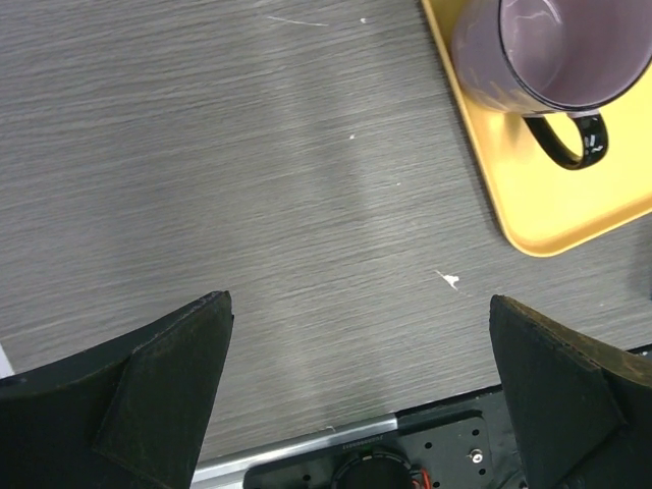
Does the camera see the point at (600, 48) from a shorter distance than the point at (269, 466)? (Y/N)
Y.
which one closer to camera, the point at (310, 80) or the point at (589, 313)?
The point at (310, 80).
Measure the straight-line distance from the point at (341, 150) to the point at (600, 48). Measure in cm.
Approximately 16.8cm.
